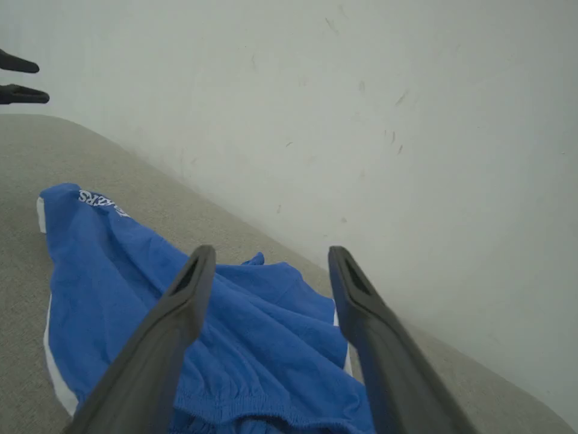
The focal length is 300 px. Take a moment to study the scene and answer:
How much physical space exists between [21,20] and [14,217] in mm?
834

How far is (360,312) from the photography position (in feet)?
0.25

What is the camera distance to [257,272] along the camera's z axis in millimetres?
329

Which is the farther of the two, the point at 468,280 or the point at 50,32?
the point at 50,32

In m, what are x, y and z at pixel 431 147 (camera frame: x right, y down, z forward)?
(0.211, -0.104, 0.453)

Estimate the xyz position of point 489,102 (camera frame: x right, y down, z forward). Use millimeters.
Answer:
(268, -154, 406)

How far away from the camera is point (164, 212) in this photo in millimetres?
415

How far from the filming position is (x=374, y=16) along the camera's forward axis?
0.42 m

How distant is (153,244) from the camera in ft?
0.93

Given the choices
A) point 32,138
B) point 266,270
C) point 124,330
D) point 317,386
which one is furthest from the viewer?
point 32,138

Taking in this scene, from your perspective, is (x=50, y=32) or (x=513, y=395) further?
(x=50, y=32)

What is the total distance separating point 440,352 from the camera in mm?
408

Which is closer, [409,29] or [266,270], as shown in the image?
[266,270]

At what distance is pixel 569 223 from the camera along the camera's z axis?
417 mm

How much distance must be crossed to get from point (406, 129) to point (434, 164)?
2.67 inches

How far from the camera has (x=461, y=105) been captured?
421 millimetres

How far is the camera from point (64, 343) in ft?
0.68

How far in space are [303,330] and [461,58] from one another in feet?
1.33

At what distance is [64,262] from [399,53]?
19.05 inches

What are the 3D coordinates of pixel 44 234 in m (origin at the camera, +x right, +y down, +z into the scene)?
(-0.254, 0.019, 0.290)

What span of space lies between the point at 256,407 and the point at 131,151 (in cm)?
71.0

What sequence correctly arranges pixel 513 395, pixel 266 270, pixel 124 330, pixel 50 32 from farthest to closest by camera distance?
pixel 50 32
pixel 513 395
pixel 266 270
pixel 124 330

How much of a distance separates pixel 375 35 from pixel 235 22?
0.24m
